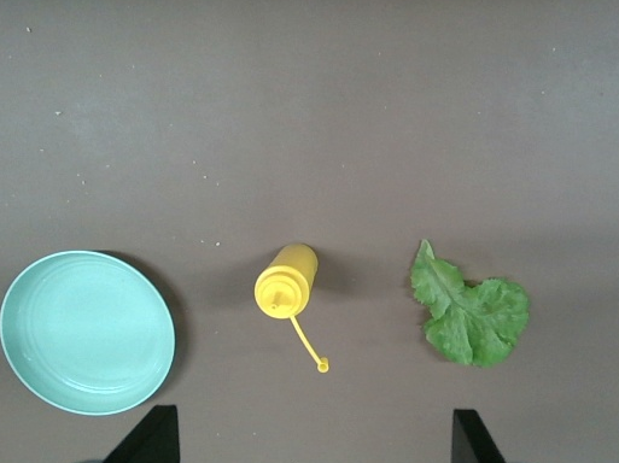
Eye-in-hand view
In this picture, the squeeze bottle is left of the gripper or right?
left
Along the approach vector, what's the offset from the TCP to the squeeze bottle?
233 millimeters
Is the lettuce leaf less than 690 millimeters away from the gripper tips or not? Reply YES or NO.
YES
